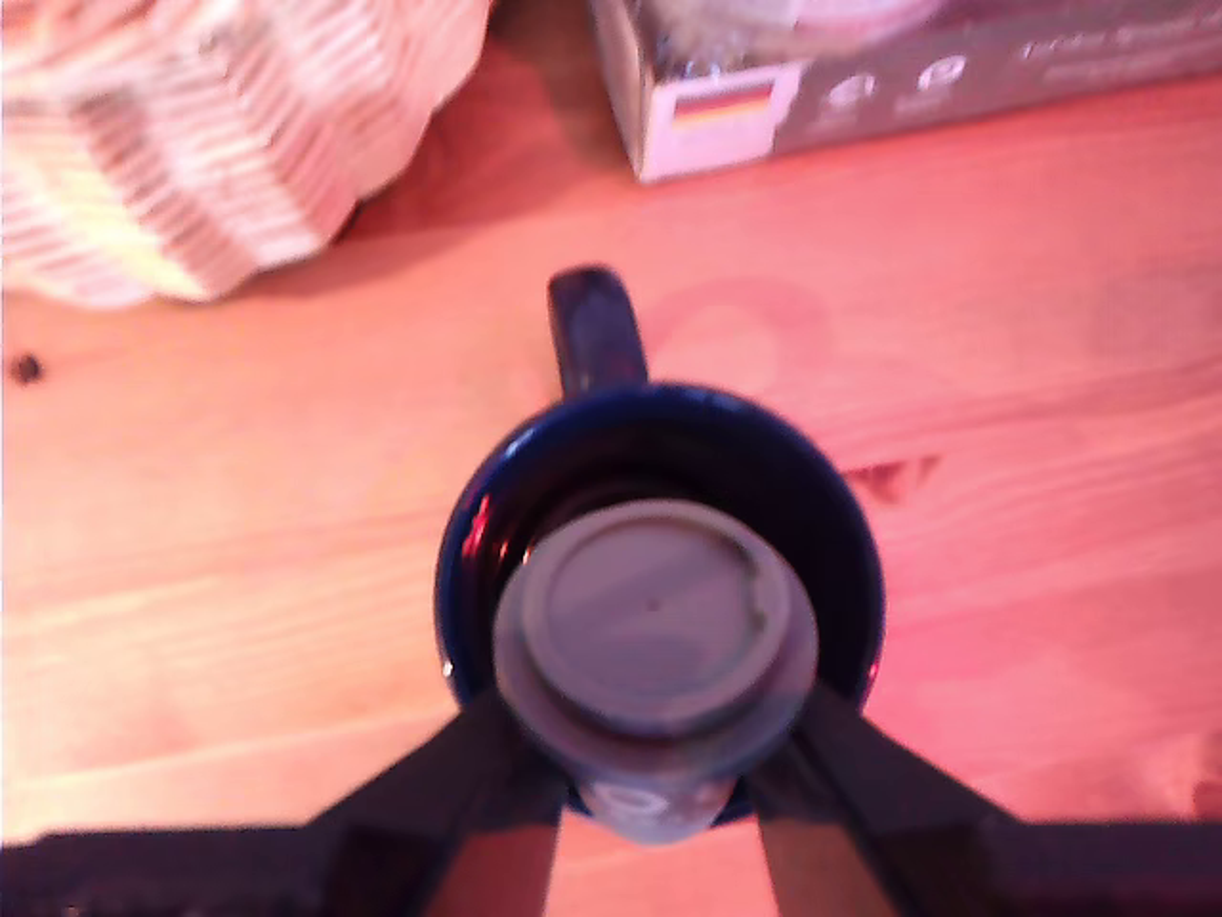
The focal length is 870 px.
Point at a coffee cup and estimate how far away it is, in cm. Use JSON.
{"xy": [659, 478], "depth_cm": 18.8}
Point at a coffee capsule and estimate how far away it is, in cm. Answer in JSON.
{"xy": [655, 619], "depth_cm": 9.0}
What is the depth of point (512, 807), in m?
0.096
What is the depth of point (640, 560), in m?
0.096
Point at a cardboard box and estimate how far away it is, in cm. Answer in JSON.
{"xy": [896, 79], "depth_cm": 24.0}
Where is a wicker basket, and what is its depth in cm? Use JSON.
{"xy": [210, 134], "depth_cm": 17.4}
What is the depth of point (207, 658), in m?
0.243
